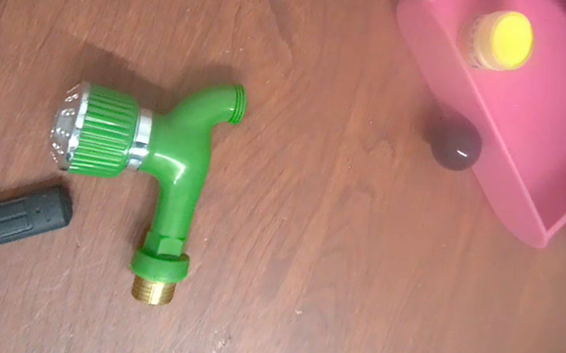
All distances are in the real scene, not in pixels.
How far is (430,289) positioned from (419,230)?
1.62 inches

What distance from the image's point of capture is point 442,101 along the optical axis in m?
0.296

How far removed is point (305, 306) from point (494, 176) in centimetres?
14.3

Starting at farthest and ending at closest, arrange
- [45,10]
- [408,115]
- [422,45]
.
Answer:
[408,115], [422,45], [45,10]

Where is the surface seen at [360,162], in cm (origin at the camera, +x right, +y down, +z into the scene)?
(4.9, -0.9, 29.3)

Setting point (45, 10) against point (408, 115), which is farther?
point (408, 115)

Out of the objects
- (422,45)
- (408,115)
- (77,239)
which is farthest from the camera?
(408,115)

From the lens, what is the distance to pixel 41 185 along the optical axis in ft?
0.793

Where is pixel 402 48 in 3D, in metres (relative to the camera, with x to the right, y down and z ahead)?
(0.078, -0.077, 0.289)

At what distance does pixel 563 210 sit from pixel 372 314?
142 mm

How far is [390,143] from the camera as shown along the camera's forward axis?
297 mm

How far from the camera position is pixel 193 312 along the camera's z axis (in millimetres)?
276

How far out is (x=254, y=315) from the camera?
288 millimetres

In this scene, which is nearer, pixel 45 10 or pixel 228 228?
pixel 45 10

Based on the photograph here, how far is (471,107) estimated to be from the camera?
10.58 inches

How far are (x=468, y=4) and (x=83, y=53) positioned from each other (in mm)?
229

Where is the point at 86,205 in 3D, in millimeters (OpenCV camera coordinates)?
(-95, 11, 249)

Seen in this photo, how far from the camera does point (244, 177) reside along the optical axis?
0.271 metres

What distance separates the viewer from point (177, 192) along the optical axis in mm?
239

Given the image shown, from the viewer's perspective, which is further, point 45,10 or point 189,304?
point 189,304

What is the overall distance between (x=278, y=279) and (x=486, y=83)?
0.589ft

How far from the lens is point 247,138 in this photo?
26.8 cm

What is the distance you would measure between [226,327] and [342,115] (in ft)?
0.429
